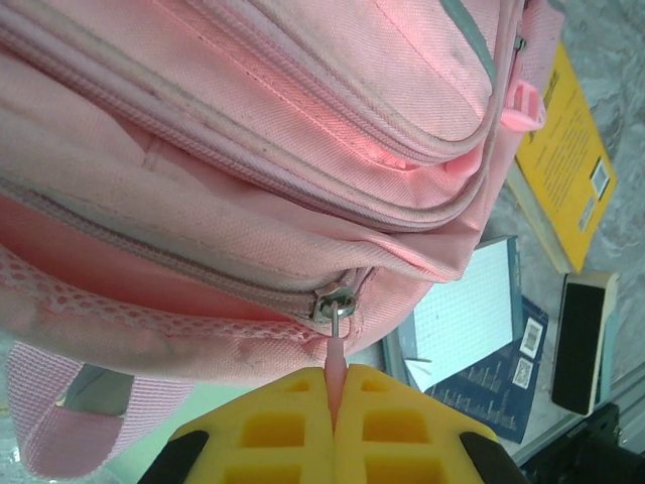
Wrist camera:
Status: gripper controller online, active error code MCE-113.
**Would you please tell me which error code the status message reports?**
Error code MCE-113.

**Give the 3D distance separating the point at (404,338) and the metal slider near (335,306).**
About 6.7 inches apart.

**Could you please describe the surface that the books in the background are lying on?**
The books are lying on a grey surface with a mottled, marble-like pattern.

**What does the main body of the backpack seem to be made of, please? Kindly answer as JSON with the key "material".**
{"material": "fabric"}

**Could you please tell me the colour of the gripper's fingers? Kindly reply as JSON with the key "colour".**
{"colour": "yellow"}

